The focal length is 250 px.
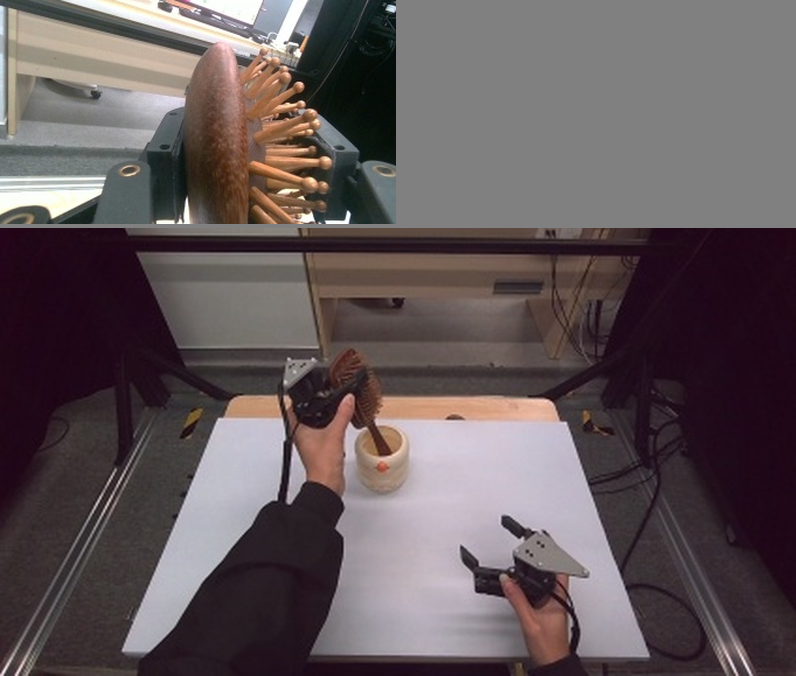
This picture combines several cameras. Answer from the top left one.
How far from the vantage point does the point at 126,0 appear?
1.189 metres

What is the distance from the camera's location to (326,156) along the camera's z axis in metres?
0.078

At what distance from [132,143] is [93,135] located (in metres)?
0.211

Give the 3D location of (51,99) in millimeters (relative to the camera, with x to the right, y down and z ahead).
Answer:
(-895, -75, 1596)

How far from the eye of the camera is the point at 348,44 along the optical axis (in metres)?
1.178

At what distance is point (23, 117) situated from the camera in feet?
4.534

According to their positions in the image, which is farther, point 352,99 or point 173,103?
point 173,103

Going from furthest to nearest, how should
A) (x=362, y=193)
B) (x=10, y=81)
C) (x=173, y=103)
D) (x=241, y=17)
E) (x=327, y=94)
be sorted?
(x=173, y=103), (x=241, y=17), (x=327, y=94), (x=10, y=81), (x=362, y=193)

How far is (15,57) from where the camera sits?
1.103 meters

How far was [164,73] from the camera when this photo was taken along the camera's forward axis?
135.1 cm

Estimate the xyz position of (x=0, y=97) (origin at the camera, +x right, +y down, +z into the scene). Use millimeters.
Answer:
(-843, -62, 1132)

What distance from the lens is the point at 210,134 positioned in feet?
0.223

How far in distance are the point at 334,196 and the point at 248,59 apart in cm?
102.9

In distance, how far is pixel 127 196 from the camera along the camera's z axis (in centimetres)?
6.2

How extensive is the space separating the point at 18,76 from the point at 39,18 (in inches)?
11.72

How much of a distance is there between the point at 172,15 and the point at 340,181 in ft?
4.257

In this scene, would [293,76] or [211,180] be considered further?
[293,76]

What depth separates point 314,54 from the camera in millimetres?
1229

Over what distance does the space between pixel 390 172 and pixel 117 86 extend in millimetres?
1339

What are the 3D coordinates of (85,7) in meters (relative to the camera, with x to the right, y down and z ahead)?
(-0.436, -0.409, 1.013)

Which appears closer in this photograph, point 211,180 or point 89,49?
point 211,180

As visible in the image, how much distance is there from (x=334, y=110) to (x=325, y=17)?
0.505 meters

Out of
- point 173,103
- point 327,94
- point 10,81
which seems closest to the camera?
point 10,81
